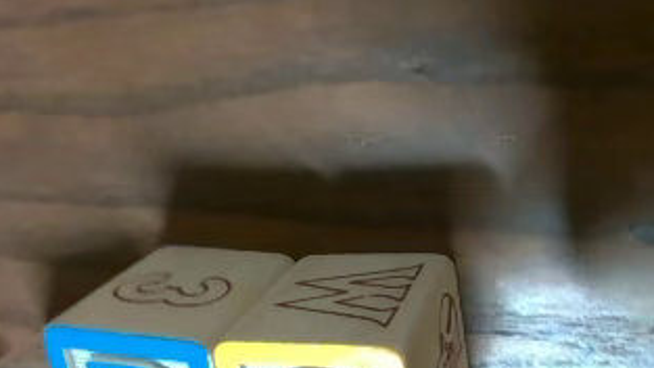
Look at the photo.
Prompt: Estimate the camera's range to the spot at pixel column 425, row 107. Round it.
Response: approx. 11 centimetres

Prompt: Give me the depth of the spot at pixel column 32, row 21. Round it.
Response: approx. 13 centimetres

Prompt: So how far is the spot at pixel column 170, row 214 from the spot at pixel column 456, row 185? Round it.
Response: approx. 6 centimetres

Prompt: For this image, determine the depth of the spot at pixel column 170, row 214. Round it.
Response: approx. 14 centimetres

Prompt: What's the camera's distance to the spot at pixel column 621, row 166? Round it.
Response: approx. 10 centimetres

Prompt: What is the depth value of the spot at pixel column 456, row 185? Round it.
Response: approx. 11 centimetres

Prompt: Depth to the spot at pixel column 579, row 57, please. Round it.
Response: approx. 10 centimetres

